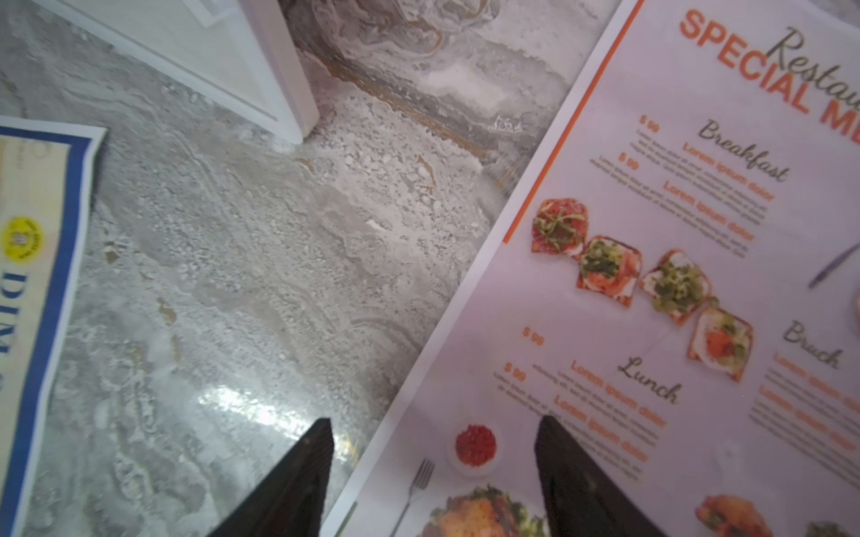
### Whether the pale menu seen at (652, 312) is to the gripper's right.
yes

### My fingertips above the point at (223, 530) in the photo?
yes

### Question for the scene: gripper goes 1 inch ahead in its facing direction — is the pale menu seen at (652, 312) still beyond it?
yes

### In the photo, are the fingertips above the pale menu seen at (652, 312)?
no

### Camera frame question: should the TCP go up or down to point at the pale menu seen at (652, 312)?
up

